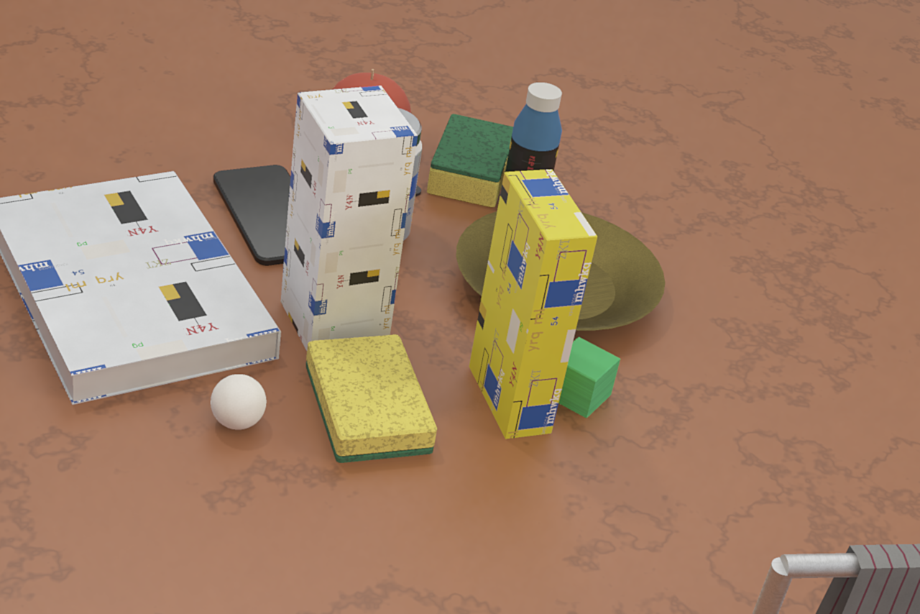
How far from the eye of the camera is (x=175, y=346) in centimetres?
108.6

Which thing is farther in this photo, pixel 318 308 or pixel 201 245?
pixel 201 245

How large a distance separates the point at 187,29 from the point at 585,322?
60.1 cm

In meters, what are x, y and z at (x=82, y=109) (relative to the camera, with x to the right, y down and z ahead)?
(-0.359, -0.188, 1.390)

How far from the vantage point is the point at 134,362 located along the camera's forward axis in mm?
1066

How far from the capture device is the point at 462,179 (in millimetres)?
1337

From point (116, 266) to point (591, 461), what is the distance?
15.87 inches

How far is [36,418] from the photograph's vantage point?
1.044 metres

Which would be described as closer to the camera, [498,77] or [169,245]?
[169,245]

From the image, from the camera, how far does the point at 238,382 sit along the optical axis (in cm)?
104.5

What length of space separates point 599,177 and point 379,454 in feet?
1.556

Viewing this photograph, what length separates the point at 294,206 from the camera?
112.3cm

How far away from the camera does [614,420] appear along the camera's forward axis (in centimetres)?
113.1

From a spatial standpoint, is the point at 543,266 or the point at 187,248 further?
the point at 187,248

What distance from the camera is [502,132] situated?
139.6 centimetres

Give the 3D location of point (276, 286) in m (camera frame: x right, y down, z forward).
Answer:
(-0.152, -0.017, 1.209)

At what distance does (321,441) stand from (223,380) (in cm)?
8.4

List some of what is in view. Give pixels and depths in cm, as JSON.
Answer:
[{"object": "book", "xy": [131, 286], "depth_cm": 113.6}, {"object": "phone", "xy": [258, 208], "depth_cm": 128.3}]
